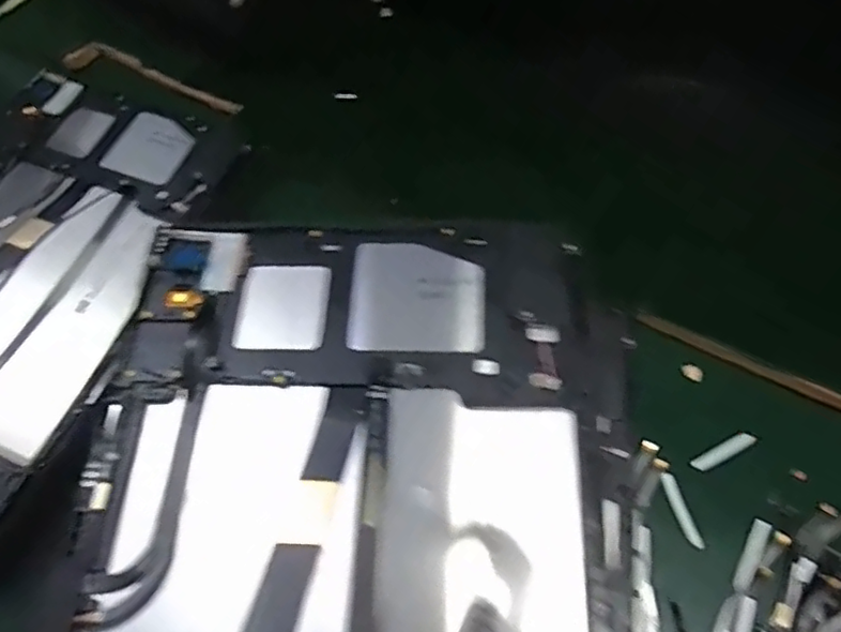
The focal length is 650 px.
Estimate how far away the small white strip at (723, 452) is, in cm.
29.3
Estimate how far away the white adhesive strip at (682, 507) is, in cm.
28.0
